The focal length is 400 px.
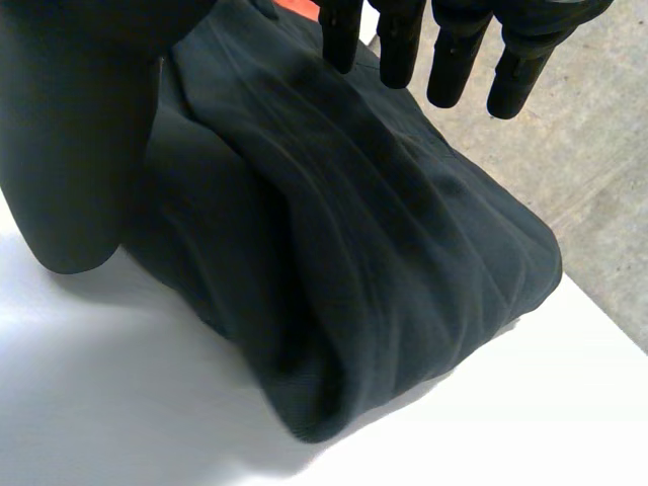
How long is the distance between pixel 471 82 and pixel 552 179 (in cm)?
24.2

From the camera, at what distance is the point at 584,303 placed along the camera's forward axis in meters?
0.513

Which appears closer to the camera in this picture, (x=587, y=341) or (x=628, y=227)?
(x=587, y=341)

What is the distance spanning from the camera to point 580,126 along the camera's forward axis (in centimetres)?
61.3

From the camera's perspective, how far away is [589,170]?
599mm

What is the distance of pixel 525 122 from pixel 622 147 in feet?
0.482

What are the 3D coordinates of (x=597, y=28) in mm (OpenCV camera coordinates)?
(428, -325, 609)

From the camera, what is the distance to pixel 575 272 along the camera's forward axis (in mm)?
599

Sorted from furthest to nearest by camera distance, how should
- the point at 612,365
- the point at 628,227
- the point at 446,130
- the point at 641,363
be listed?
the point at 446,130
the point at 628,227
the point at 641,363
the point at 612,365

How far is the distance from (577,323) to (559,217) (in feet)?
0.930

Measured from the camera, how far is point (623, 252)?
56.1 cm

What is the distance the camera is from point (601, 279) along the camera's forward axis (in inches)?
22.65

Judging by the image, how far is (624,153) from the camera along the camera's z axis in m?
0.571

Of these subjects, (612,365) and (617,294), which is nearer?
(612,365)

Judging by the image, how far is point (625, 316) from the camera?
0.553 metres

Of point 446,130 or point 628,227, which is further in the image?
point 446,130

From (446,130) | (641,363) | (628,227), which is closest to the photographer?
(641,363)

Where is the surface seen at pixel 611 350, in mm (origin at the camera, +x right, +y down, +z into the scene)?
(291, 111, 395)

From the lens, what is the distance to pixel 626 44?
58.3 cm

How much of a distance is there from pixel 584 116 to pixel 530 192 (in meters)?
0.136

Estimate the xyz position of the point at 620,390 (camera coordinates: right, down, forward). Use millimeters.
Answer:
(230, 116, 304)

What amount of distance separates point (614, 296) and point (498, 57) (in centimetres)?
44.6

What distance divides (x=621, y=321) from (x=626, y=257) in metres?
0.090
